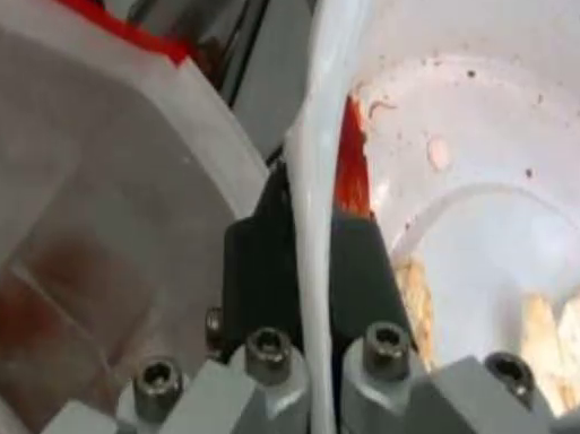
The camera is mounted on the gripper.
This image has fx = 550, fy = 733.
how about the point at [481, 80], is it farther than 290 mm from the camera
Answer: no
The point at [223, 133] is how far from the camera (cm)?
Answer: About 31.8 cm from the camera.
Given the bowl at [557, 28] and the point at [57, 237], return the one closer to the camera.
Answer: It looks like the bowl at [557, 28] is nearer.
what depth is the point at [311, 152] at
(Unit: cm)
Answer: It's about 11.2 cm away.
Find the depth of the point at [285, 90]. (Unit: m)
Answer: Roughly 2.701 m.
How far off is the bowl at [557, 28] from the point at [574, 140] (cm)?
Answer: About 3.1 cm, straight-line.
